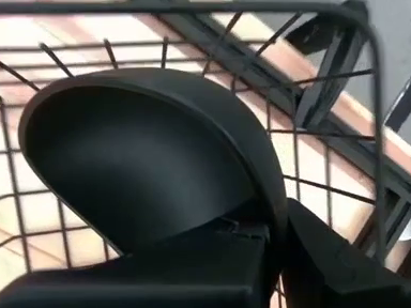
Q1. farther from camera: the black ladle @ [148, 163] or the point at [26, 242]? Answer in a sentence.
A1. The point at [26, 242] is further.

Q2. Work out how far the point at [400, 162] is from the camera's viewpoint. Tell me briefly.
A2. About 9.9 in from the camera.

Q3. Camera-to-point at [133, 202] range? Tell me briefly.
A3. About 5.1 in from the camera.

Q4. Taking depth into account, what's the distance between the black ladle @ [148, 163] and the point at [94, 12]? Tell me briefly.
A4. Looks like 2.1 in.

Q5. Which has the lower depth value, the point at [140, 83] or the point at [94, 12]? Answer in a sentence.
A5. That would be the point at [140, 83].

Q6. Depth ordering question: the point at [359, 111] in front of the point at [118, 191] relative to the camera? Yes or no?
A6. no

